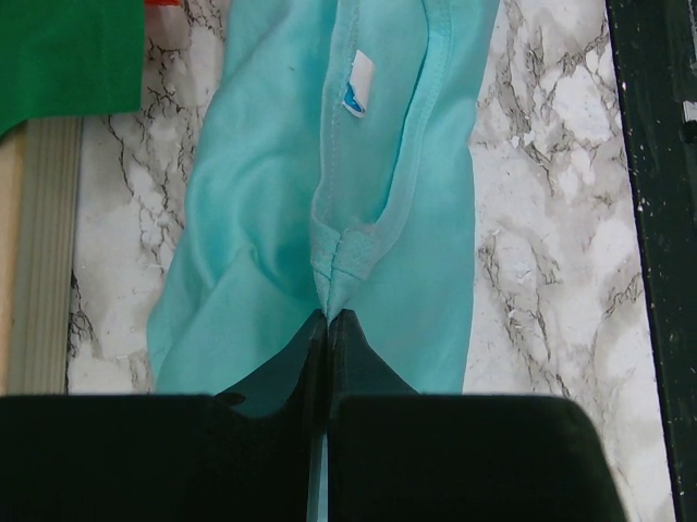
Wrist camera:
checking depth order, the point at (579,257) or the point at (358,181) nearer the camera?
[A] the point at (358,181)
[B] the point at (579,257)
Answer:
A
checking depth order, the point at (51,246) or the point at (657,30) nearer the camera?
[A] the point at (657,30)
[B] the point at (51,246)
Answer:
B
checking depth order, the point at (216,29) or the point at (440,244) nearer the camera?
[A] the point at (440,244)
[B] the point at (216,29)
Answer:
A
